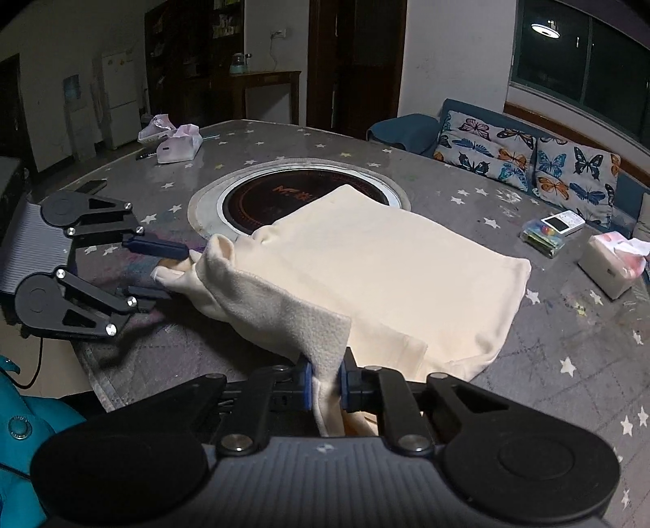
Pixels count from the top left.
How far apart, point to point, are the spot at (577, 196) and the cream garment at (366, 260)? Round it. 184 centimetres.
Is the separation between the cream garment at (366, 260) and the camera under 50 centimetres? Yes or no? Yes.
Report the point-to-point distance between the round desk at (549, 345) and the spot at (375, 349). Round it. 20 centimetres.
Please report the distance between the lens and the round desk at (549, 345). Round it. 23 centimetres.
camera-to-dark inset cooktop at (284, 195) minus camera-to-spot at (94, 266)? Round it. 14 centimetres.
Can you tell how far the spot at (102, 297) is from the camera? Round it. 17 centimetres.
